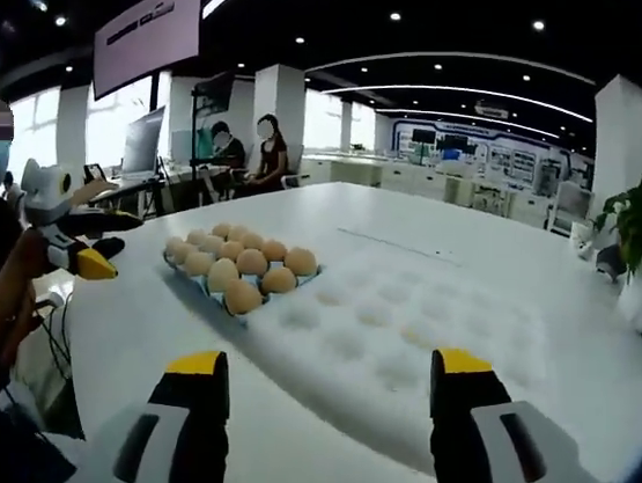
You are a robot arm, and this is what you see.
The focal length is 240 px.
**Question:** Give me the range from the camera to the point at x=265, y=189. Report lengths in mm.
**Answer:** roughly 2352 mm

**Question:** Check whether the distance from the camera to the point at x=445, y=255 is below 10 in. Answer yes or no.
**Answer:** no

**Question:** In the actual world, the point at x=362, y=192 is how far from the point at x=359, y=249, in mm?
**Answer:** roughly 603 mm

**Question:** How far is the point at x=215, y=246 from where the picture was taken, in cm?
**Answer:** roughly 34.5 cm

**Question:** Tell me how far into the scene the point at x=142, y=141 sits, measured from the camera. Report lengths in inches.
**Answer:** roughly 26.3 in

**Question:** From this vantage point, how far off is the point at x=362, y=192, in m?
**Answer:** roughly 1.020 m

